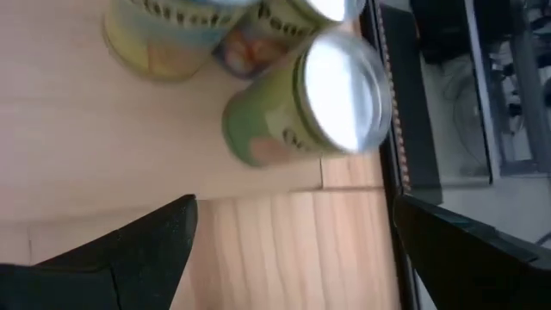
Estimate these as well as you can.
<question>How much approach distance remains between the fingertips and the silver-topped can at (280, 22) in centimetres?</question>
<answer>8.1 cm</answer>
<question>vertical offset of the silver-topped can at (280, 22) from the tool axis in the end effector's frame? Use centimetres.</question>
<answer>7.2 cm up</answer>
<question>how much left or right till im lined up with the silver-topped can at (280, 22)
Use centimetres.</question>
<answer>0.7 cm left</answer>
